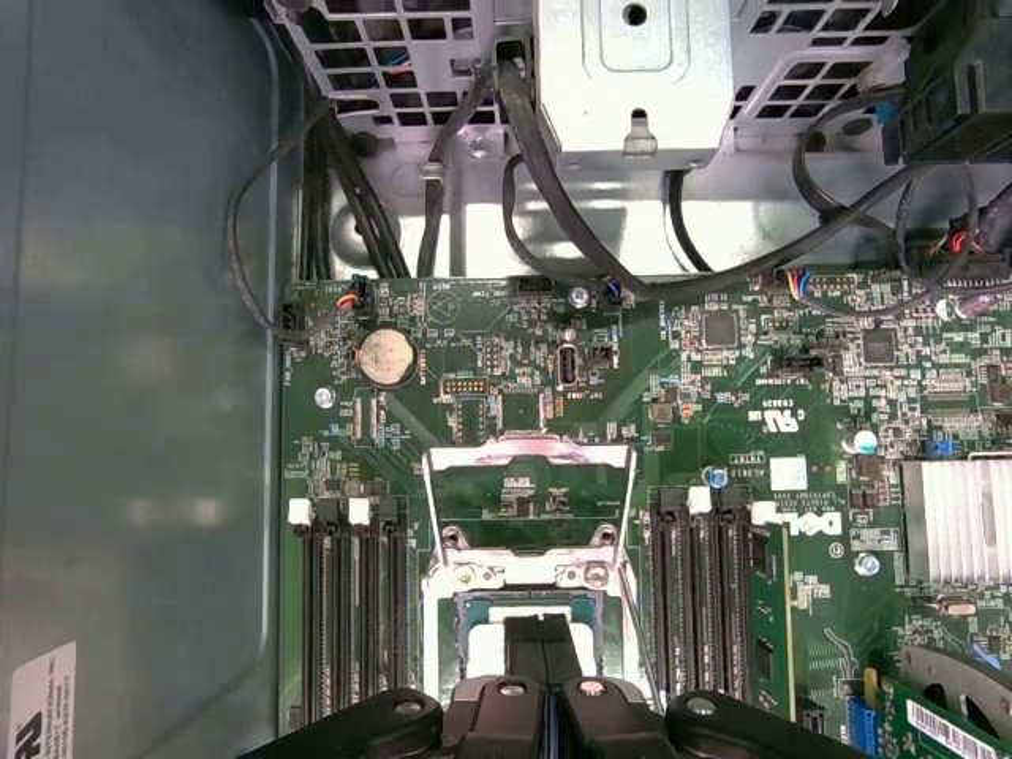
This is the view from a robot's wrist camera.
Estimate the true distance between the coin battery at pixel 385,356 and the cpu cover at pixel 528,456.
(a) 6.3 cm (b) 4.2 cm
(a) 6.3 cm
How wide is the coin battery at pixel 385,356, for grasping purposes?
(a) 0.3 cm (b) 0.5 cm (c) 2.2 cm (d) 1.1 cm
(c) 2.2 cm
